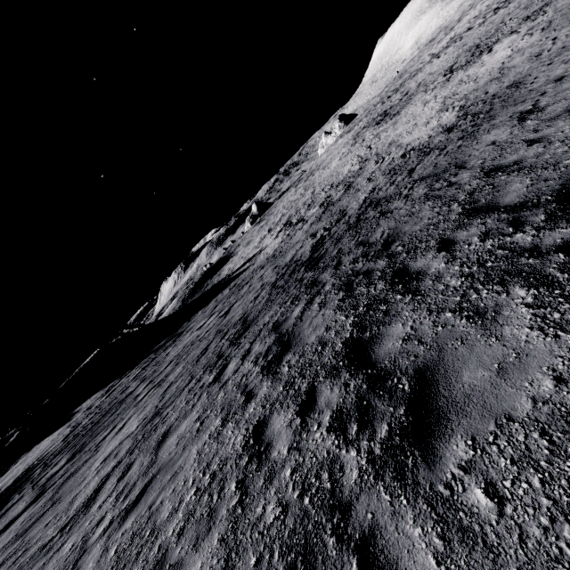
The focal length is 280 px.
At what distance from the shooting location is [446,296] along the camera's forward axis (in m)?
4.45

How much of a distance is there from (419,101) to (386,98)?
1640 inches

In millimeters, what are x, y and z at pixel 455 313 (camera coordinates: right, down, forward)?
(2390, 406, 3994)

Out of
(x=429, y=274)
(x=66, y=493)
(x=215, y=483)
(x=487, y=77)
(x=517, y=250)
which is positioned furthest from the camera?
(x=487, y=77)

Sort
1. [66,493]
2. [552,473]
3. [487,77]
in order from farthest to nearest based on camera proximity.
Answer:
[487,77]
[66,493]
[552,473]

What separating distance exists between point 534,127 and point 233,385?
10.5 meters

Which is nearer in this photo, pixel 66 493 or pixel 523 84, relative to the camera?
pixel 66 493

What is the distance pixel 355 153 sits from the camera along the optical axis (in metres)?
35.7

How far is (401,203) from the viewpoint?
1062cm

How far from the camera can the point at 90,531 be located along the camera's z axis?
5.92m

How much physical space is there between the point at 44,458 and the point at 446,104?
34105mm

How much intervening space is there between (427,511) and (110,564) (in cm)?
522

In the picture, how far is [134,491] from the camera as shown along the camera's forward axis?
6.08m

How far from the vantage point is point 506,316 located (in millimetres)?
3385

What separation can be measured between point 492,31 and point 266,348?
1436 inches

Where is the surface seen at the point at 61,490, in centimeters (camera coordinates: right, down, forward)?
(-734, 672, 934)

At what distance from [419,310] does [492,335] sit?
4.39 ft

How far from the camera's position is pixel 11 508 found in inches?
464

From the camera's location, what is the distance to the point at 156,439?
25.1 feet

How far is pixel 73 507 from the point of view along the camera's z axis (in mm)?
7633

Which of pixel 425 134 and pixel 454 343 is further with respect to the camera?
pixel 425 134

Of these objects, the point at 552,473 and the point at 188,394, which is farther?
the point at 188,394

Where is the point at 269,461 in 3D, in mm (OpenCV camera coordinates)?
(-222, 2522, 4066)
